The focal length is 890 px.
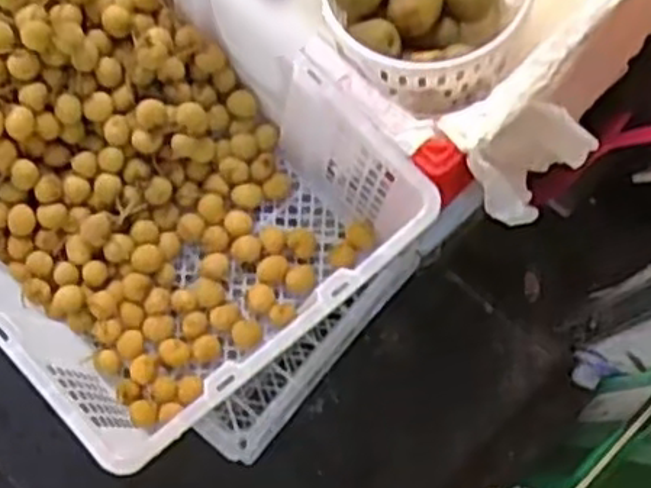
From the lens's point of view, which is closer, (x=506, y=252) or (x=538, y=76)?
(x=538, y=76)

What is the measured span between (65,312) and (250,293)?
7.20 inches

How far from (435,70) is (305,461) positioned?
61.5 centimetres

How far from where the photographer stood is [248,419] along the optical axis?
0.876 meters

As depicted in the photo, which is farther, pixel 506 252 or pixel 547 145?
pixel 506 252

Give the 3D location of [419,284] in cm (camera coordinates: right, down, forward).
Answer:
(12.4, 5.6, 119.3)

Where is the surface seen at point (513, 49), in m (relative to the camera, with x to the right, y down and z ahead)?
(0.178, -0.183, 0.881)

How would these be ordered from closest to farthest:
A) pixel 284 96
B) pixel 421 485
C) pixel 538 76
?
pixel 538 76 → pixel 284 96 → pixel 421 485

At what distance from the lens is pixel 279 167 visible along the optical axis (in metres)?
0.914

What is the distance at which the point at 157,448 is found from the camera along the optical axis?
698mm

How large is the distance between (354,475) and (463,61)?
63.1 cm

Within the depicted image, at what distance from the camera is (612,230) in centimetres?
121.5

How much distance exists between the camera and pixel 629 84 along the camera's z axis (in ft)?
3.603

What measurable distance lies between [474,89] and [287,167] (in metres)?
0.206

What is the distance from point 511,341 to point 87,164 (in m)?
0.605

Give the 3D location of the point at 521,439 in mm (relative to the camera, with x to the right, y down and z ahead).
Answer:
(265, 267, 1206)

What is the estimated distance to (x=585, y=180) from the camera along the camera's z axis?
1.210 meters

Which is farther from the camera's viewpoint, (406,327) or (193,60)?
(406,327)

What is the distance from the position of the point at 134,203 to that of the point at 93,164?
0.179 feet

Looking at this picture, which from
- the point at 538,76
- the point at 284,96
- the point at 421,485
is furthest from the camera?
the point at 421,485

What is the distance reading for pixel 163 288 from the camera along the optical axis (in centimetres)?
87.6

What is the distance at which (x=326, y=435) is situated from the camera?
1.194 metres

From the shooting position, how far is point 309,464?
1189mm
